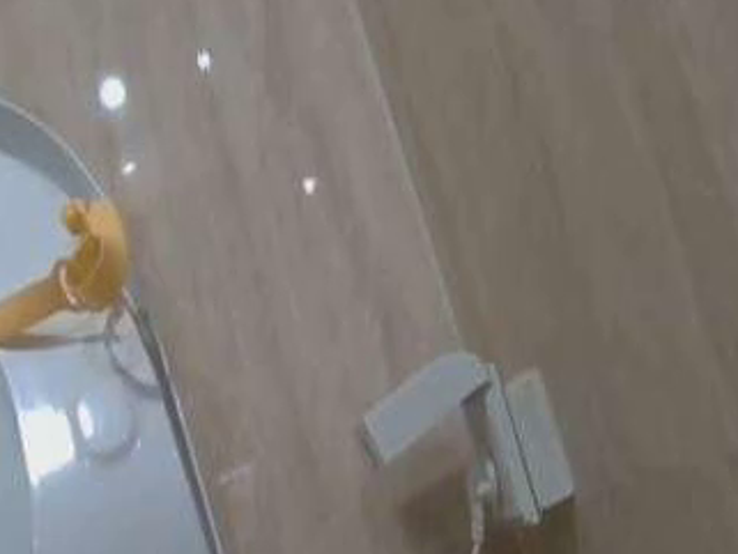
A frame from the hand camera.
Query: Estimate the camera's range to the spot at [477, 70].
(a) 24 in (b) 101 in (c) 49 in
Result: a
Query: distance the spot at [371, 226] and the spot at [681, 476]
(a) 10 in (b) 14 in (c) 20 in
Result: b
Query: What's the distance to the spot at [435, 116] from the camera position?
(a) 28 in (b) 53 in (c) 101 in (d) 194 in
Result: a
